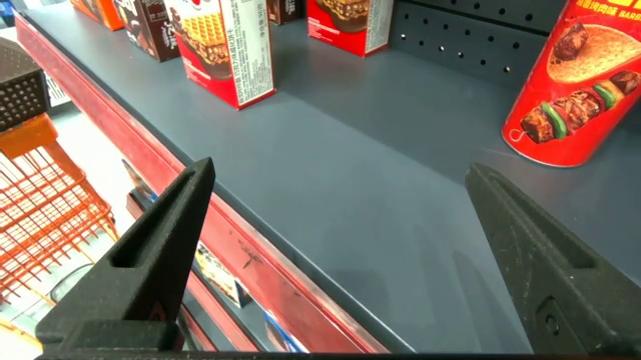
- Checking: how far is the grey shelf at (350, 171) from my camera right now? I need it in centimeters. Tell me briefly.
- Approximately 25.9 centimetres.
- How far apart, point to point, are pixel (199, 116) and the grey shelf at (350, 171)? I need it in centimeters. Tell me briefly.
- approx 15.9 centimetres
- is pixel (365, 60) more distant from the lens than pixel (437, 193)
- Yes
